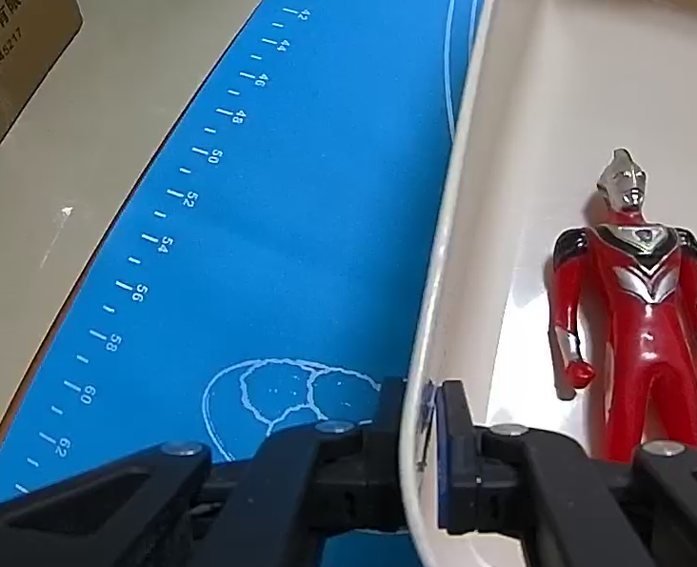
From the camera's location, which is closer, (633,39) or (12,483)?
(12,483)

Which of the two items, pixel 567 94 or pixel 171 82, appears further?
pixel 171 82

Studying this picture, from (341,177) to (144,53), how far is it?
28.77 inches

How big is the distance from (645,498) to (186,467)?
2.28 inches

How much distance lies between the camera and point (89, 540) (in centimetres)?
7.0

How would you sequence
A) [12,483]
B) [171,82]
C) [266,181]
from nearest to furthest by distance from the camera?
[12,483]
[266,181]
[171,82]

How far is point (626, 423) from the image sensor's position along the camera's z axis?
0.656 feet

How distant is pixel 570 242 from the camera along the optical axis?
229 millimetres

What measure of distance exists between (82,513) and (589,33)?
279 millimetres

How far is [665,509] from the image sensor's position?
0.076 metres

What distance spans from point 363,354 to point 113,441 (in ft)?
0.287

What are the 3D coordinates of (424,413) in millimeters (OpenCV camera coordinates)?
(11, 20, 107)

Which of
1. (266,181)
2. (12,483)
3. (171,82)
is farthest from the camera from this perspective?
(171,82)

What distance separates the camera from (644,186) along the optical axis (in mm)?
232

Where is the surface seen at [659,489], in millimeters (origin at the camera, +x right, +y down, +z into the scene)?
(37, 26, 78)

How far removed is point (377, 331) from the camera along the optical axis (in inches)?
9.20

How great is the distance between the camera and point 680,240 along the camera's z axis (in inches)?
8.49

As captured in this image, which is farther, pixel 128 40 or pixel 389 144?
pixel 128 40

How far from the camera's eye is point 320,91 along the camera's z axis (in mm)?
275

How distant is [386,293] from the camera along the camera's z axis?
0.239m

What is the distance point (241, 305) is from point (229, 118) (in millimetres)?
79

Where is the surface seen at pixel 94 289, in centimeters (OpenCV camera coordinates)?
(-9.1, 0.3, 24.3)

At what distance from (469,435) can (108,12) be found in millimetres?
981
